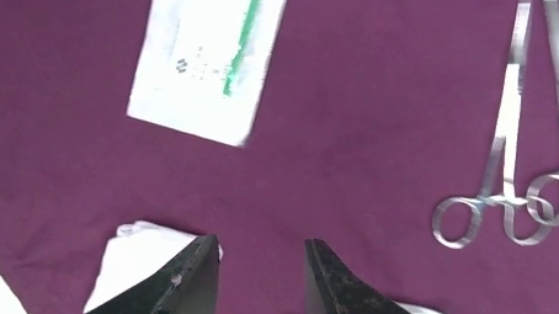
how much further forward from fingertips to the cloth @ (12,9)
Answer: Approx. 12.5 centimetres.
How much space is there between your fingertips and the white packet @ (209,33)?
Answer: Approx. 12.0 centimetres.
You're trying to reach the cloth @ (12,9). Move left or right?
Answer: Left.
